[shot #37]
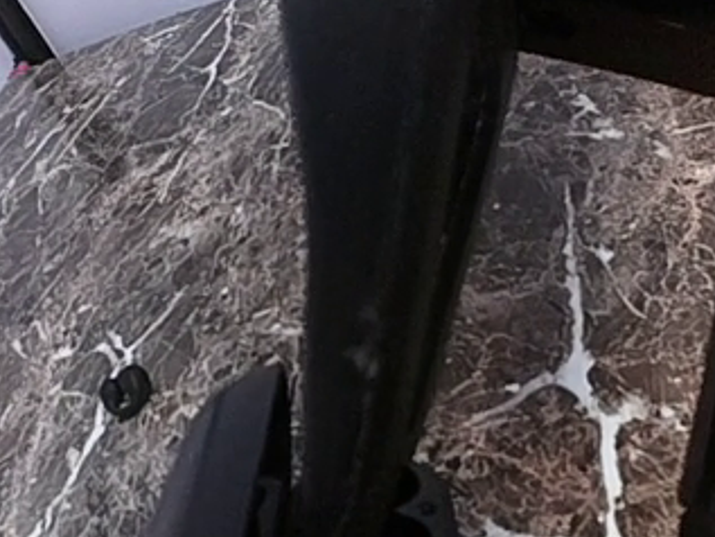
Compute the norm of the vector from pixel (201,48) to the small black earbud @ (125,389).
345mm.

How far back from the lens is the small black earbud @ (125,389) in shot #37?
341mm.

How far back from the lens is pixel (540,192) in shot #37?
340mm.

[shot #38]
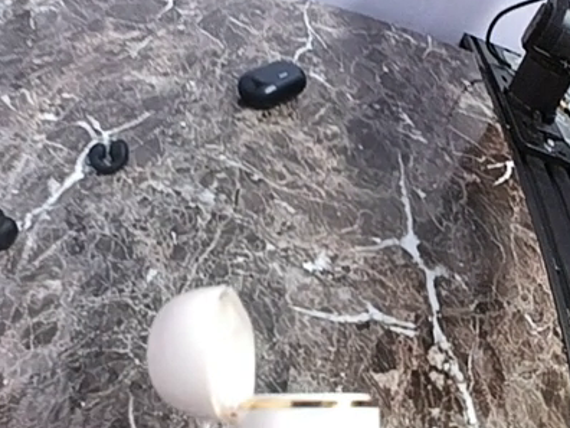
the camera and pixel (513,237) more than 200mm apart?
Yes.

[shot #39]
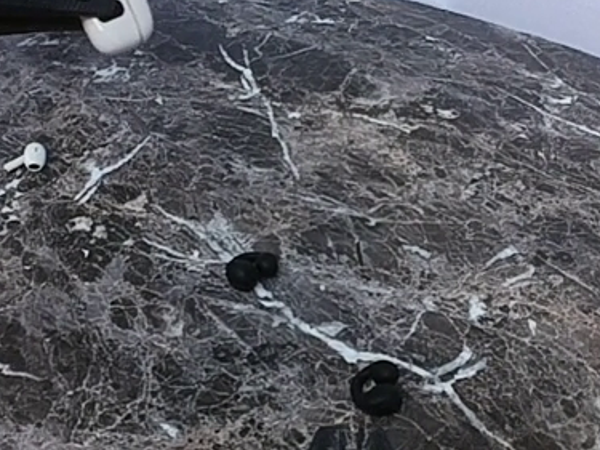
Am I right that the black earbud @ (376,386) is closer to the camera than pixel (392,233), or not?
Yes.

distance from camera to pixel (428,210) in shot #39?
315mm.

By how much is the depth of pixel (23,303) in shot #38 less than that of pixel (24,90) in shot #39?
174mm.

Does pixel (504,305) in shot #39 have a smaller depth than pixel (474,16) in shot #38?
Yes.

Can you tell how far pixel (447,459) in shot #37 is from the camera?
266mm.

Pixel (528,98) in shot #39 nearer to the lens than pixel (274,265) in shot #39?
No.

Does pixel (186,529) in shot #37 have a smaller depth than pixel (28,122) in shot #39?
Yes.

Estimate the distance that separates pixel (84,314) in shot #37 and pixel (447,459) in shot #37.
236mm.

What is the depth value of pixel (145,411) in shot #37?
340mm.

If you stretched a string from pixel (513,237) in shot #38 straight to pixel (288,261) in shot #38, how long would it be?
182mm.

